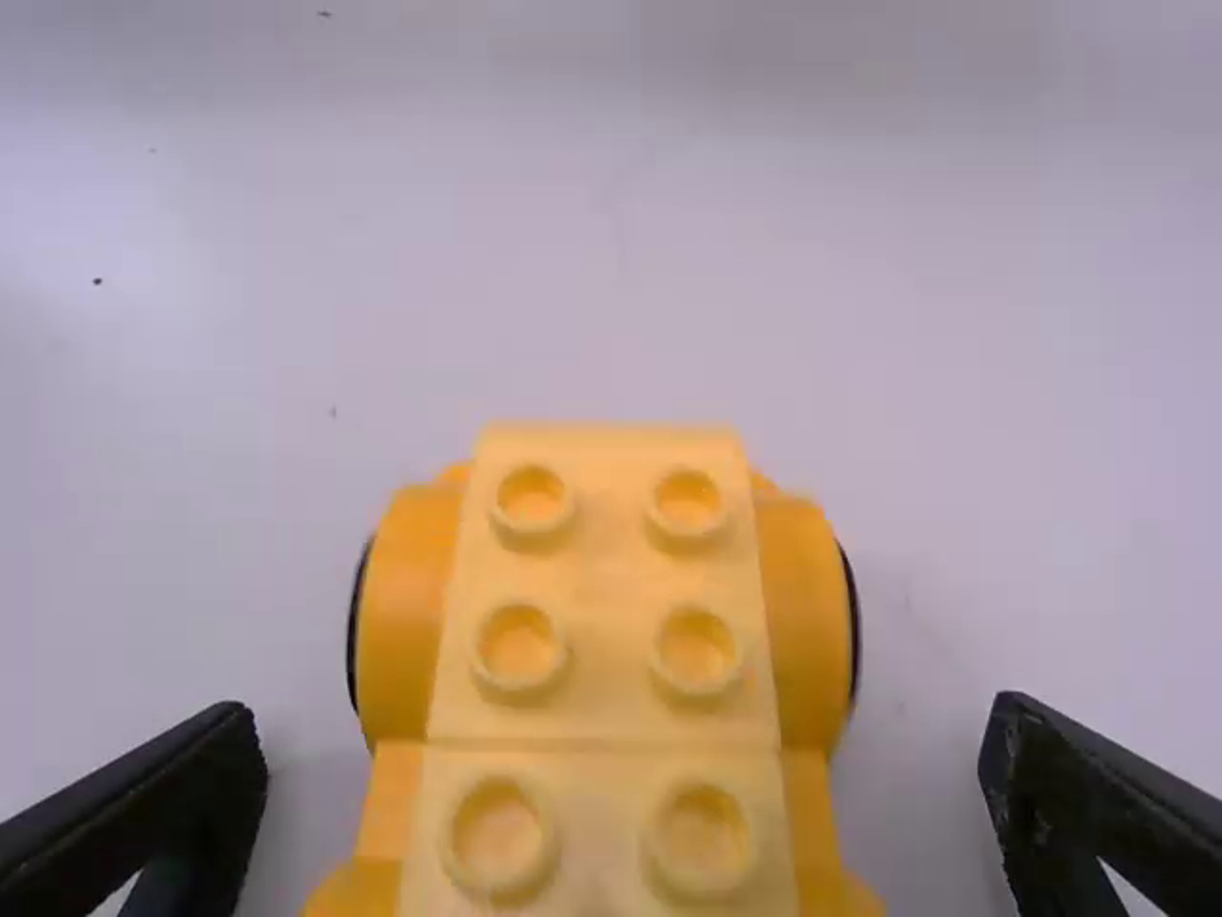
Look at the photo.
Does the block at pixel <604, 625> surpass 0.6 inches in width?
yes
